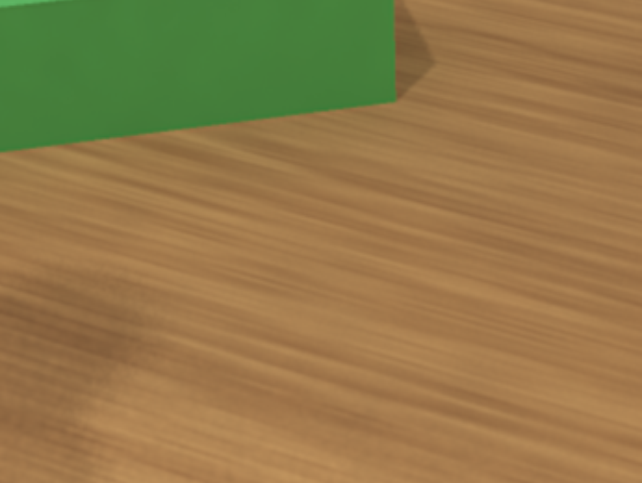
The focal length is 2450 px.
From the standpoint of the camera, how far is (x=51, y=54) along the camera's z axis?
494 millimetres

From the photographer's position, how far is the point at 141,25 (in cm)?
49.4

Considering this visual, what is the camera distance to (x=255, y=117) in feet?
1.68

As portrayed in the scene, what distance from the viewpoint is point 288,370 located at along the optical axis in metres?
0.43

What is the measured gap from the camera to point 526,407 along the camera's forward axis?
42.3 cm

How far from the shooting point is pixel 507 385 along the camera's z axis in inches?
16.89

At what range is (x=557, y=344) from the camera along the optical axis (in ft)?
1.44
